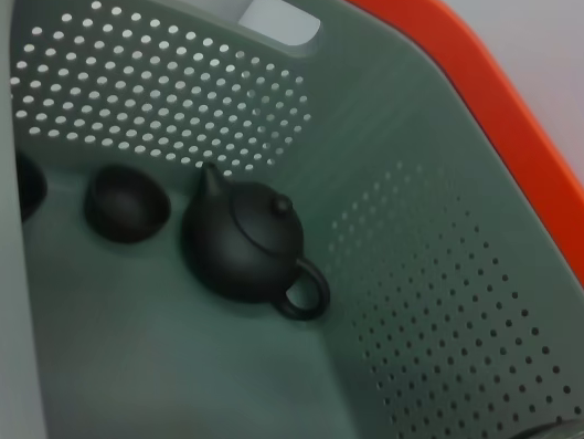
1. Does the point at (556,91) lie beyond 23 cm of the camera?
Yep.
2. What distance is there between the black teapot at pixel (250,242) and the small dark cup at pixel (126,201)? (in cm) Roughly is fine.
7 cm.
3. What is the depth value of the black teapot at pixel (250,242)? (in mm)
382 mm.
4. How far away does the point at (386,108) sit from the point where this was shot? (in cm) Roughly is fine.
40 cm.
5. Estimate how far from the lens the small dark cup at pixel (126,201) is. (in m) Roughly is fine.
0.38 m.
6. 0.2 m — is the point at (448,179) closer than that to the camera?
Nope.
